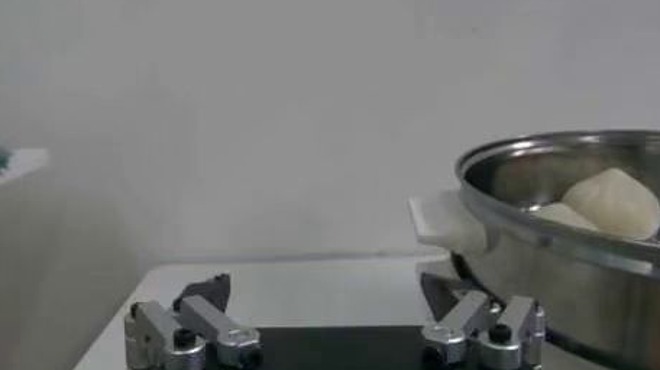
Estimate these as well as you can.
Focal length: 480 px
> Check whether the width of the handle near x=447, y=227 is under 9 centimetres.
[a] Yes
[b] No
a
> I'd like the distance from the camera to the handle near x=447, y=227.
[a] 32 centimetres
[b] 55 centimetres
a
